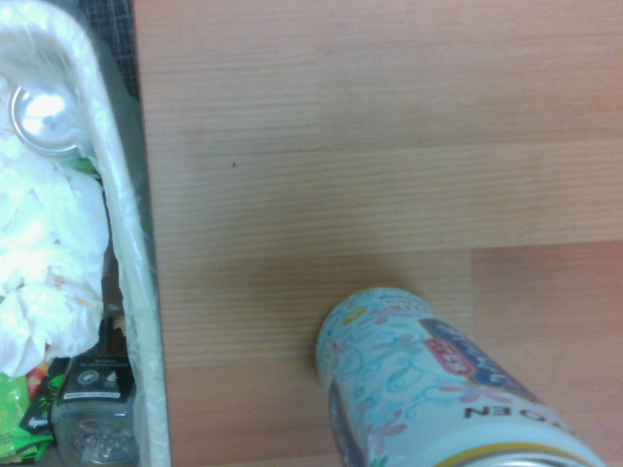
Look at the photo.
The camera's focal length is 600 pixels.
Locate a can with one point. (430, 392)
